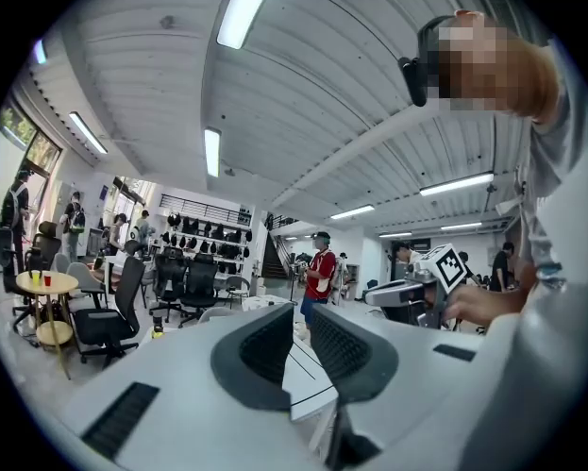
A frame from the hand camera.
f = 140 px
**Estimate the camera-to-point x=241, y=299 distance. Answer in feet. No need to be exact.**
10 ft or so.

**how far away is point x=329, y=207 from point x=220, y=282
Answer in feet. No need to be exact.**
It's about 11 ft.

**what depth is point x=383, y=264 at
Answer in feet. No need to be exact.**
Approximately 16 ft.

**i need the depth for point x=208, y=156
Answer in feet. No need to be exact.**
Point x=208, y=156 sits about 6 ft away.

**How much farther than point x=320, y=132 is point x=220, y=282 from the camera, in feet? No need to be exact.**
Point x=220, y=282 is farther by 4 ft.

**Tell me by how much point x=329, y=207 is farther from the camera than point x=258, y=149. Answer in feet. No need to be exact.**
6 ft, approximately.

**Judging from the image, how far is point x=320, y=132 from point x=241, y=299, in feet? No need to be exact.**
approx 12 ft

